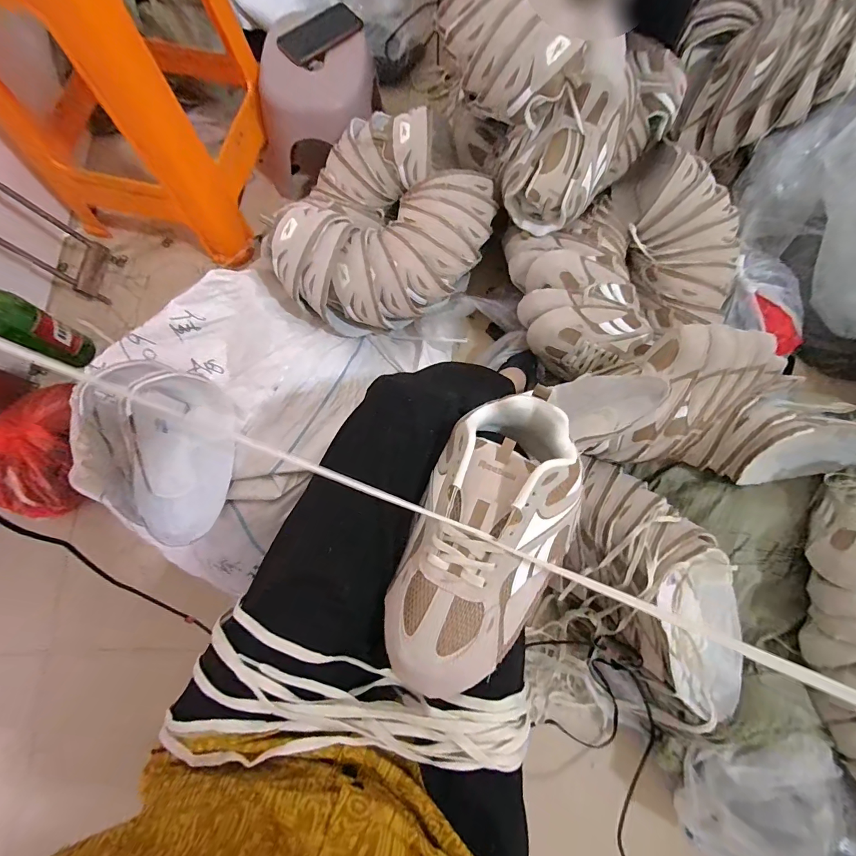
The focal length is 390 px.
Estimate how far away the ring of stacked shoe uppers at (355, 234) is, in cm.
67.9
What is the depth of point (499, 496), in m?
0.304
